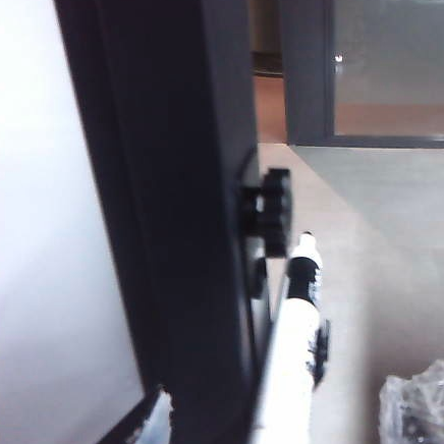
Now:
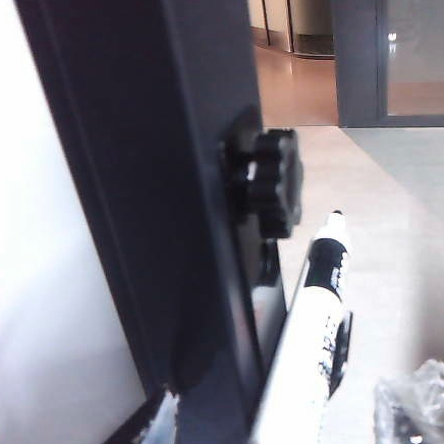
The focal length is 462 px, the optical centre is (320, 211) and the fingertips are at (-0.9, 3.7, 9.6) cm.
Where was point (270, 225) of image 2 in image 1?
[271, 247]
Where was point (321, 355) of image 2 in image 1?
[307, 356]
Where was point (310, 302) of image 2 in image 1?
[292, 312]
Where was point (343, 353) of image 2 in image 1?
[323, 355]
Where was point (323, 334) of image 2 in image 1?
[307, 338]
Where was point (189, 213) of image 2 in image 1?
[213, 236]
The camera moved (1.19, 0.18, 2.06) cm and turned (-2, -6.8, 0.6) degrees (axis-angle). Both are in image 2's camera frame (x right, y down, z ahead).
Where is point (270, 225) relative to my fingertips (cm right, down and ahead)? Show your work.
Same point in image 1: (271, 247)
Lens distortion: small
Without the rotation = (271, 247) rotated by (2, 6.8, -0.6) degrees = (326, 231)
Disparity in x = 326 - 270 = 56 px
Pixels from centre = 326 - 320 = 6 px
Depth = (focal length * move right - pixels from centre * move ahead) / disparity = (462 * 1.19 - 6 * 2.06) / 56 = (549.78 - 12.36) / 56 = 537.42 / 56 = 9.6 cm
Right of the camera = (x - centre x) * depth / focal length = (270 - 320) * 9.6 / 462 = -1.0 cm
Down from the camera = (y - centre y) * depth / focal length = (225 - 211) * 9.6 / 462 = 0.3 cm
From the fingertips = (right, down, depth) - fingertips = (-1.0, 0.3, 9.6) - (-0.9, 3.7, 9.6) = (-0.1, -3.4, 0.0) cm
Would closing now pinch that exact spot? no
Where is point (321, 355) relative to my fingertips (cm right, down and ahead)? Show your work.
Same point in image 1: (307, 356)
Lens distortion: small
Without the rotation = (307, 356) rotated by (2, 6.8, -0.6) degrees = (363, 339)
Disparity in x = 363 - 321 = 42 px
Pixels from centre = 363 - 320 = 43 px
Depth = (focal length * move right - pixels from centre * move ahead) / disparity = (462 * 1.19 - 43 * 2.06) / 42 = (549.78 - 88.58) / 42 = 461.2 / 42 = 11.0 cm
Right of the camera = (x - centre x) * depth / focal length = (321 - 320) * 11.0 / 462 = 0.0 cm
Down from the camera = (y - centre y) * depth / focal length = (355 - 211) * 11.0 / 462 = 3.4 cm
From the fingertips = (right, down, depth) - fingertips = (0.0, 3.4, 11.0) - (-0.9, 3.7, 9.6) = (0.9, -0.3, 1.4) cm
Would closing now pinch that exact spot? maybe
